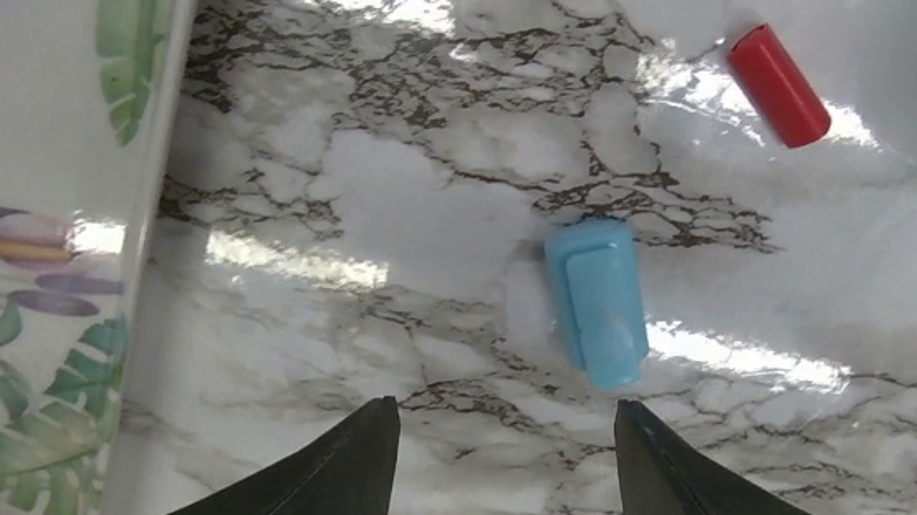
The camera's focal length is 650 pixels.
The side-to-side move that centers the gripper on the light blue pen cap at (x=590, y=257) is two centimetres to the right.
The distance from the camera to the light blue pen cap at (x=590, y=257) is seventeen centimetres.
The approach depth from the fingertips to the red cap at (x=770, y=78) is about seven centimetres.
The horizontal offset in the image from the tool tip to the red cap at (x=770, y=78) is seven centimetres to the right.
